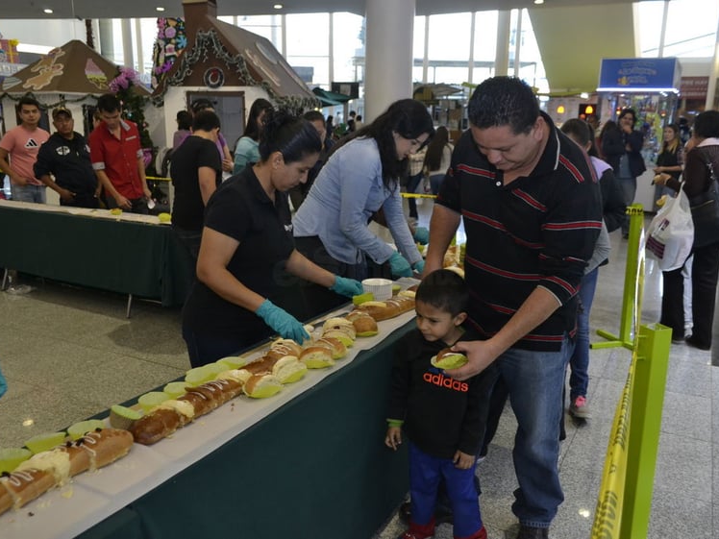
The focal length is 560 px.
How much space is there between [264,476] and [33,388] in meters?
2.59

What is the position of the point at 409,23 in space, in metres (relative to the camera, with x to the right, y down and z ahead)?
(0.57, -2.77, 6.31)

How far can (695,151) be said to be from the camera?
3.86 m

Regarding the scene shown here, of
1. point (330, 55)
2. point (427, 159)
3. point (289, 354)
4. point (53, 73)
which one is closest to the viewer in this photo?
point (289, 354)

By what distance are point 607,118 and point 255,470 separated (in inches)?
440

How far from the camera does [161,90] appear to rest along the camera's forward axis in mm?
9330

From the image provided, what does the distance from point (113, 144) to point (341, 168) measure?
3.36m

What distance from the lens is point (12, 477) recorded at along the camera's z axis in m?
1.14

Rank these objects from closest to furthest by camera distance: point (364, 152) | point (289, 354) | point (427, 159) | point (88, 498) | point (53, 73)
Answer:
point (88, 498) < point (289, 354) < point (364, 152) < point (427, 159) < point (53, 73)

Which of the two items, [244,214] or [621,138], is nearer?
[244,214]

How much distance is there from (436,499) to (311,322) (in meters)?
0.86

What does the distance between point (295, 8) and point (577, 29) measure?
30.1 ft

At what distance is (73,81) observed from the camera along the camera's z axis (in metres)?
9.57

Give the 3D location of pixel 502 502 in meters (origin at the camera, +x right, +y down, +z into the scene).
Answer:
(0.61, 1.00, 2.40)

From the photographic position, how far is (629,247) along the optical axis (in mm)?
4109

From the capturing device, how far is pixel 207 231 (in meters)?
1.91

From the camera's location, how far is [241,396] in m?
1.59

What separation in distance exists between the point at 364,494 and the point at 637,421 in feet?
3.16

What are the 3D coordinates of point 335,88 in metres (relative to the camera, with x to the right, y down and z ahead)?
(-0.69, -5.32, 16.53)

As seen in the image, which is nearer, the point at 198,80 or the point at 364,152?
the point at 364,152

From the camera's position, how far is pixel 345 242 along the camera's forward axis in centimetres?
271

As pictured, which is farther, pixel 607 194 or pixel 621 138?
pixel 621 138

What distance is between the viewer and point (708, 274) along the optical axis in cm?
406
